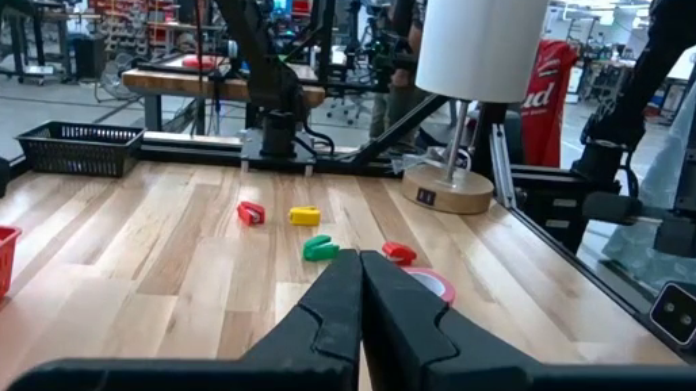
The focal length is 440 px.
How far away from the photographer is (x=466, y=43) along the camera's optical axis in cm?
57.1

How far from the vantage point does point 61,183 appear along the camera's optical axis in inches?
23.09

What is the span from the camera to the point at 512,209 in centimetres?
68.5

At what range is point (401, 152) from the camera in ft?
2.666

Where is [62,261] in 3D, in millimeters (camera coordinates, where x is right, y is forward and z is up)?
(-283, 414, -66)

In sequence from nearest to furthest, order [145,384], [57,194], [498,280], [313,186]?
[145,384], [498,280], [57,194], [313,186]

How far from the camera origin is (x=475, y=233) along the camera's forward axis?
60.3cm

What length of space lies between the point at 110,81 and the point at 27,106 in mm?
708

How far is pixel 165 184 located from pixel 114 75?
12.192 ft

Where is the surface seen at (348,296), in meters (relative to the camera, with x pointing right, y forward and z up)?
(0.000, 0.080, -0.018)

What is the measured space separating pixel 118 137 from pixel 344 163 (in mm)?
373

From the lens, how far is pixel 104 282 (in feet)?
1.289

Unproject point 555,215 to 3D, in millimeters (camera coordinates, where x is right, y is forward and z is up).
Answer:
(359, 780, -36)

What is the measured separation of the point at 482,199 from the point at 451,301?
267 mm

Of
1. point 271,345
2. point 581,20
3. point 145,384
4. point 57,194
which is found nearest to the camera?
point 145,384

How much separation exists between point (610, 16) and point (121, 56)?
3.990 m

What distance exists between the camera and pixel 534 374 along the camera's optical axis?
0.118 feet

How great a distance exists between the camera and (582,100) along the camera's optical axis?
3627 millimetres

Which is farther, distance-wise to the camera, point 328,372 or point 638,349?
point 638,349

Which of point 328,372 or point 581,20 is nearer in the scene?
point 328,372

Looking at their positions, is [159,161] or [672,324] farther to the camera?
[159,161]

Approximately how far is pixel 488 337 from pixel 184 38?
364.6 centimetres

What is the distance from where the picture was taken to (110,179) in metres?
0.625
